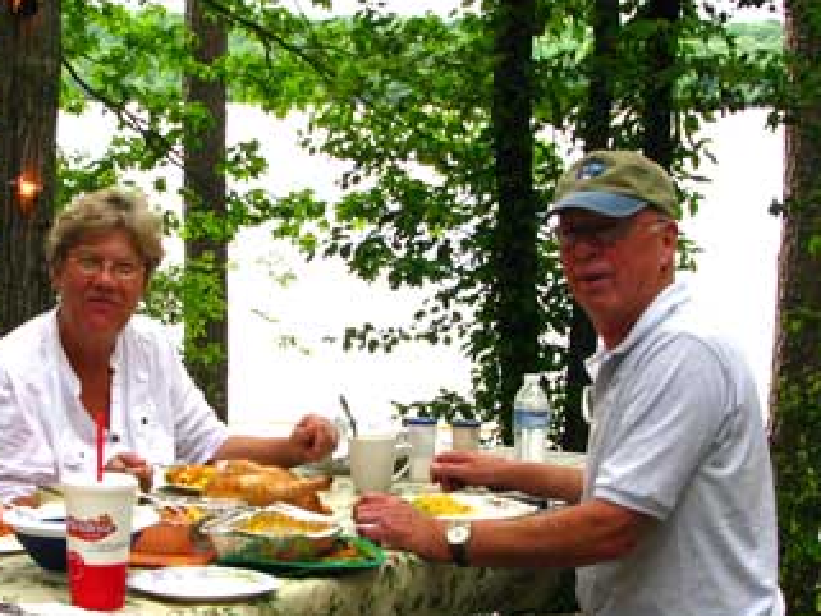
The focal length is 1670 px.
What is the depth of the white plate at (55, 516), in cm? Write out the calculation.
Edge pixels: (2, 518), (158, 518)
True size ≈ 25.9 cm
Apparent size = 158 − 2 = 156 px
Depth = focal length × true size / apparent size = 1670 × 25.9 / 156 = 277.3 cm
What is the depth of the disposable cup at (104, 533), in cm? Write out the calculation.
Edge pixels: (104, 472), (103, 611)
True size ≈ 20.2 cm
Apparent size = √((104 − 103)² + (611 − 472)²) = 139 px
Depth = focal length × true size / apparent size = 1670 × 20.2 / 139 = 242.7 cm
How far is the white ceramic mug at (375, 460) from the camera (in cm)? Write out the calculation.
Edge pixels: (372, 432), (372, 494)
True size ≈ 13.5 cm
Apparent size = 494 − 432 = 62 px
Depth = focal length × true size / apparent size = 1670 × 13.5 / 62 = 363.6 cm
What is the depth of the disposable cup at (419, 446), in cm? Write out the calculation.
Edge pixels: (420, 417), (420, 483)
True size ≈ 15.8 cm
Apparent size = 483 − 417 = 66 px
Depth = focal length × true size / apparent size = 1670 × 15.8 / 66 = 399.8 cm
